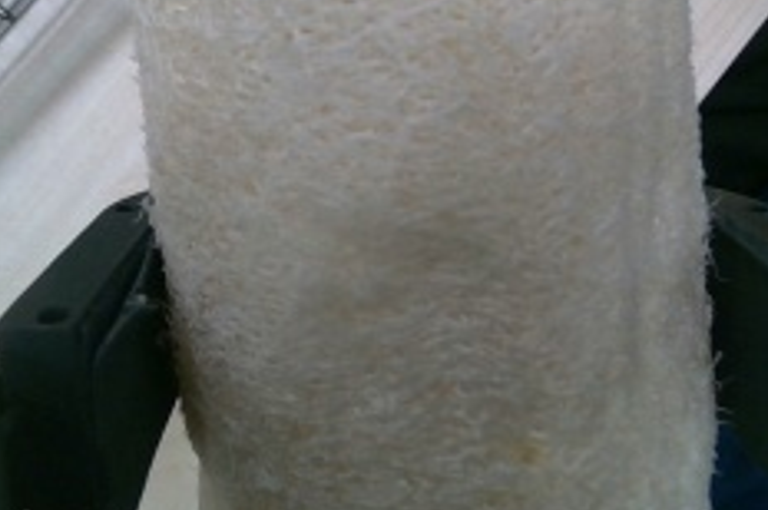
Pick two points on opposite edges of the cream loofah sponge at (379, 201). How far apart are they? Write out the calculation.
Real span ≈ 5.7 cm
Opposite edges: (158, 217), (700, 179)
Span in pixels = √((700 − 158)² + (217 − 179)²) = 543 px
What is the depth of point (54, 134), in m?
0.229
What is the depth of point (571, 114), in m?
0.065
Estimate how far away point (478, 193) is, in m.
0.065
